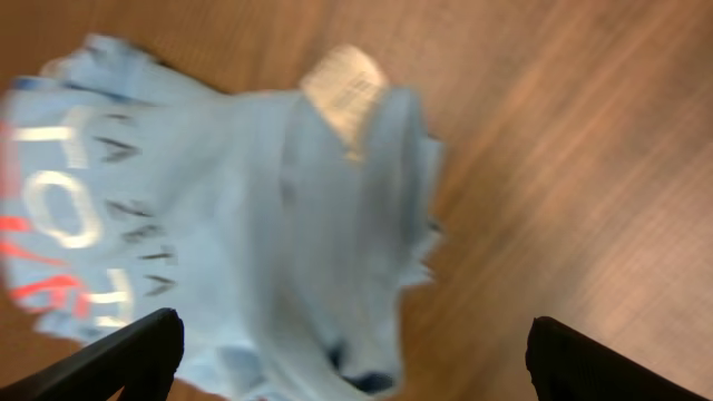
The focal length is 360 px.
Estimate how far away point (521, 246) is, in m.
0.180
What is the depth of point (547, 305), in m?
0.182
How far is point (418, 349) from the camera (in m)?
0.201
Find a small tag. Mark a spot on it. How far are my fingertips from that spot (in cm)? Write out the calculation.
Where the fingertips would meet: pixel (354, 329), depth ≈ 9.5 cm
Small tag: pixel (345, 85), depth ≈ 18.7 cm
Forward = object depth − fingertip depth = 18.7 − 9.5 = 9.2 cm
Right of the fingertips ≈ -0.5 cm
Down from the fingertips ≈ -9.4 cm
Straight-line distance = √(forward² + right² + down²) = √(9.2² + (-0.5)² + (-9.4)²) = 13.2 cm
